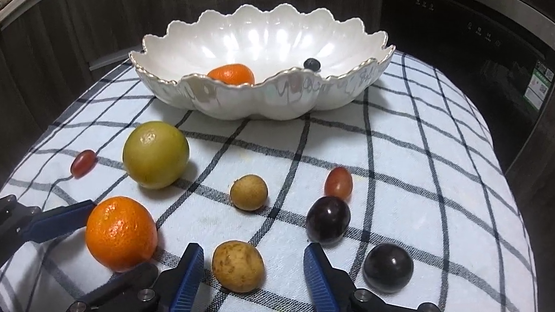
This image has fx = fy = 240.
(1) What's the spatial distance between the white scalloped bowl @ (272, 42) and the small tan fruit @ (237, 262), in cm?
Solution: Close to 33.3 cm.
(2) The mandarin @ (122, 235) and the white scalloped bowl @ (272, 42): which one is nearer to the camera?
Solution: Looks like the mandarin.
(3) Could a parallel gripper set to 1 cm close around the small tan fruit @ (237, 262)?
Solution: no
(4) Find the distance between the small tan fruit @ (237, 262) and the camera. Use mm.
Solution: Estimated at 105 mm.
